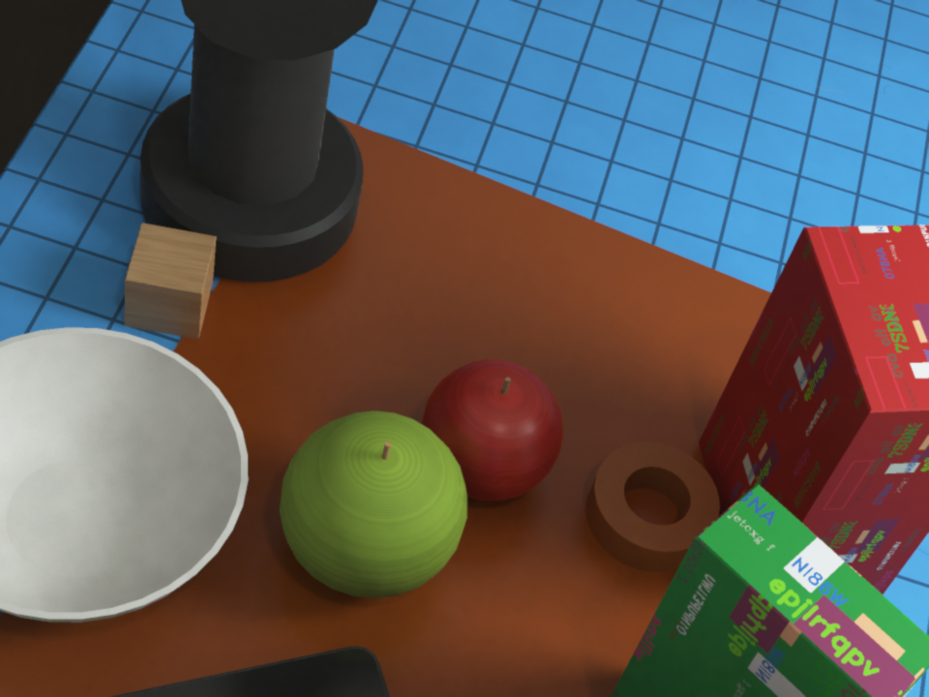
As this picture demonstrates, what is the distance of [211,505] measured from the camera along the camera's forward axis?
0.753m

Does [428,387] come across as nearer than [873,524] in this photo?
No

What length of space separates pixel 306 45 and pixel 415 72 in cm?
23.2

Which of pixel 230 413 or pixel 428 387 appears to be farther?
pixel 428 387

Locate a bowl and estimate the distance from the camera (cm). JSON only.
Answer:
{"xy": [109, 473], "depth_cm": 77.7}

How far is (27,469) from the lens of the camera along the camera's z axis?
0.771 m

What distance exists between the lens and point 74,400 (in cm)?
78.1

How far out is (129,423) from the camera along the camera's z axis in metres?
0.784

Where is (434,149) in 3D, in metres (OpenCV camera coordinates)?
(-0.017, -0.109, 0.937)

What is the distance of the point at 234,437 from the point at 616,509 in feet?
0.588

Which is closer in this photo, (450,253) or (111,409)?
(111,409)

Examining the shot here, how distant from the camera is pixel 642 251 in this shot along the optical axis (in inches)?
36.09

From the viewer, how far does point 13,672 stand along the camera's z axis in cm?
71.7

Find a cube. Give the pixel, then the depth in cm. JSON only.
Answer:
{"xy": [169, 281], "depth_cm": 80.7}

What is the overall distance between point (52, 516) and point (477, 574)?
19.1cm

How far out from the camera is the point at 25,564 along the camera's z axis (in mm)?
743

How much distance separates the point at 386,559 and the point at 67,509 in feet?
0.499

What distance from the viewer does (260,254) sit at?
840mm

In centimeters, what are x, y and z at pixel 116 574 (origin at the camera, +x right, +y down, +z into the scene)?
(-15.1, 9.8, 74.7)
